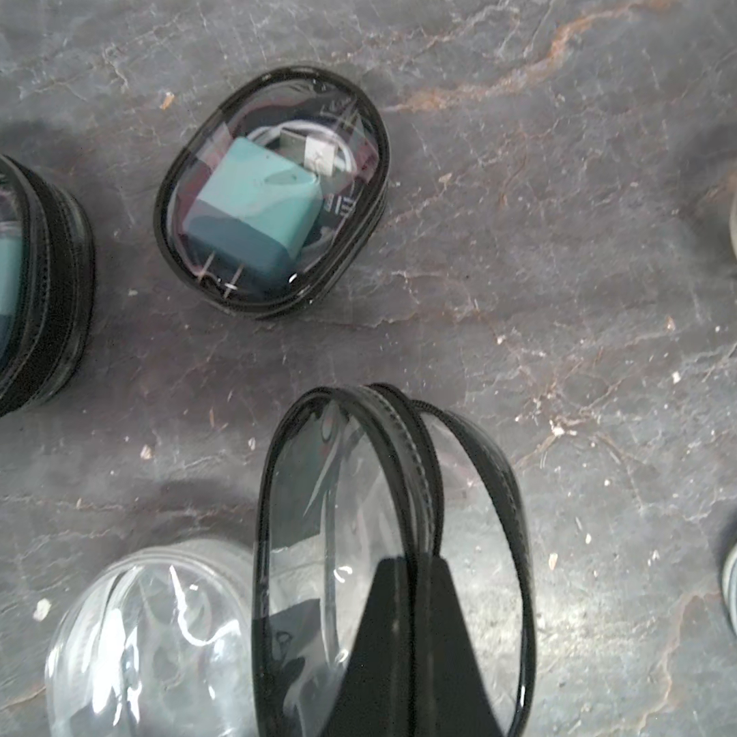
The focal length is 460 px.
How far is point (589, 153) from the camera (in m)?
0.23
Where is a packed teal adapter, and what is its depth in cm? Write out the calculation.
Pixel: (252, 215)
Endpoints: (229, 264), (282, 156)
Span in pixels = √((282 - 229)² + (264 - 156)²) = 120 px
Actual span ≈ 4.8 cm
Depth = focal length × actual span / span in pixels = 460 × 4.8 / 120 = 18.4 cm
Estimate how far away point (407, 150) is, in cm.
23.0
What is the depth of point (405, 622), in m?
0.08
